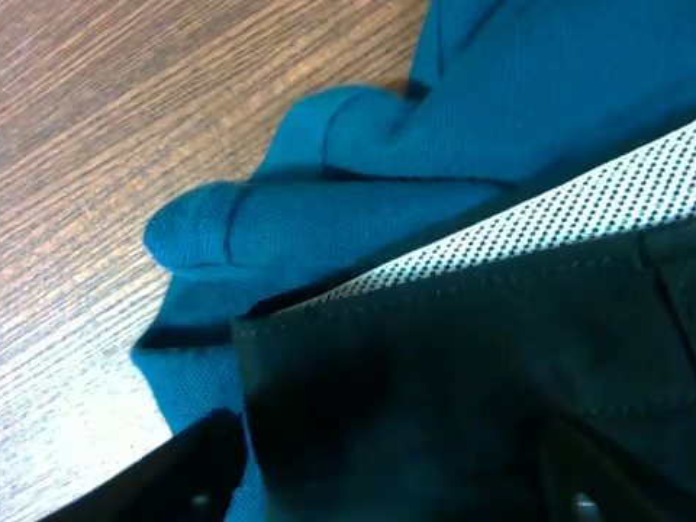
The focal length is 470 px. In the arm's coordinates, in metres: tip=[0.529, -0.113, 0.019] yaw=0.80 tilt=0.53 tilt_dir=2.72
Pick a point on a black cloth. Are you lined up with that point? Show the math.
Black cloth: pixel (676, 326)
Where the gripper would land: (394, 428)
Offset right in the picture ≈ 0.055 m
Offset up in the picture ≈ 0.021 m
Picture right, in the arm's axes = (cos(yaw), sin(yaw)) = (cos(0.80), sin(0.80)) = (0.697, 0.717)
Picture up, in the arm's axes = (-sin(yaw), cos(yaw)) = (-0.717, 0.697)
Move = offset right · picture right + offset up · picture up = 0.055 · (0.697, 0.717) + 0.021 · (-0.717, 0.697) = (0.023, 0.054) m
Goal = tip + move = (0.529, -0.113) + (0.023, 0.054) = (0.552, -0.059) m
Length of the move = √(0.023² + 0.054²) = 0.059 m
Lined up (within 0.02 m)? 0.059 ≥ 0.02, so no
